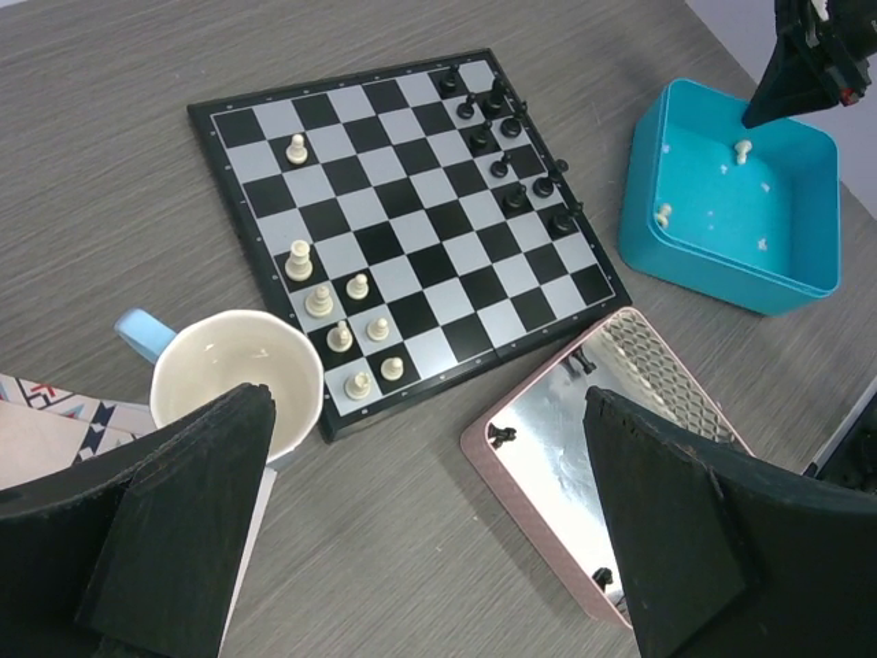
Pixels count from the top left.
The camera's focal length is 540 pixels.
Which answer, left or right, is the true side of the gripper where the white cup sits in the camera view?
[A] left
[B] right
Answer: A
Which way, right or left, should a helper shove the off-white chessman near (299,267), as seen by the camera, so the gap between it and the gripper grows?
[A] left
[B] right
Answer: A
